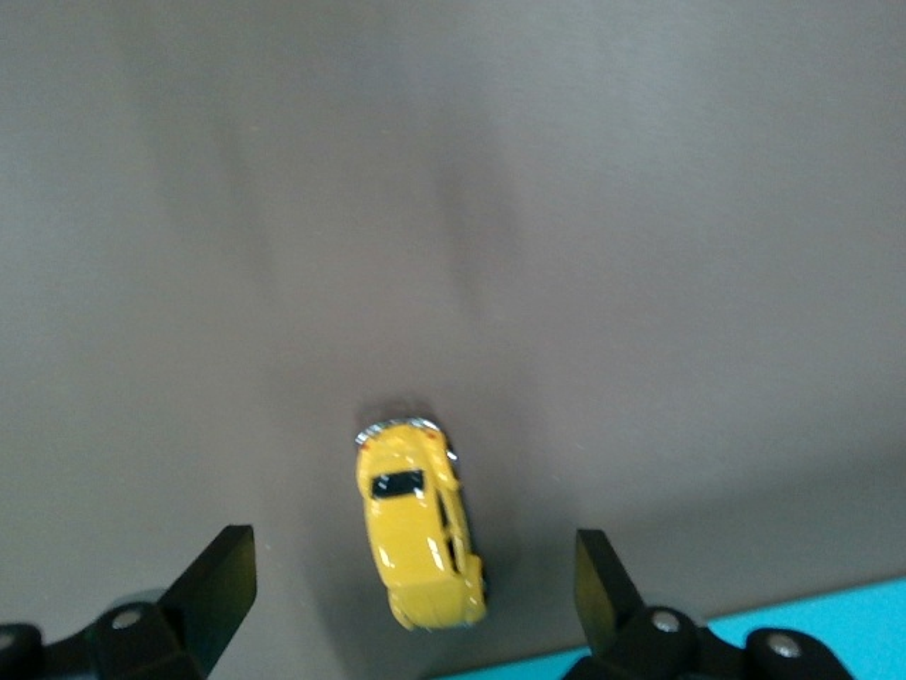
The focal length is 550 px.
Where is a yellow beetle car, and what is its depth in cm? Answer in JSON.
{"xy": [418, 523], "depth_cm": 24.6}
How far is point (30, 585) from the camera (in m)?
0.320
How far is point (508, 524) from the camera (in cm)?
27.3
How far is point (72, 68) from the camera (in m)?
0.261
